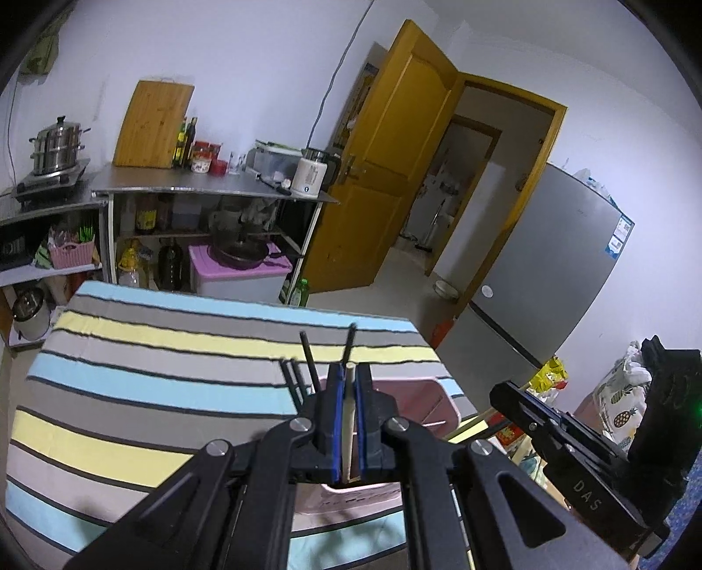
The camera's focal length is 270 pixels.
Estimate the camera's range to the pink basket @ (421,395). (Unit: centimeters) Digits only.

27.8

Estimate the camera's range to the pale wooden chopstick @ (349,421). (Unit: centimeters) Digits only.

11.5

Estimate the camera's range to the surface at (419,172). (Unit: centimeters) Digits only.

179.4

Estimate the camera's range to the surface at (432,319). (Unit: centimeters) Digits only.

228.1

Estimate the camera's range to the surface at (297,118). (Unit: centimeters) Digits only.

131.3

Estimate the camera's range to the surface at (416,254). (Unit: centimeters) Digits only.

376.7

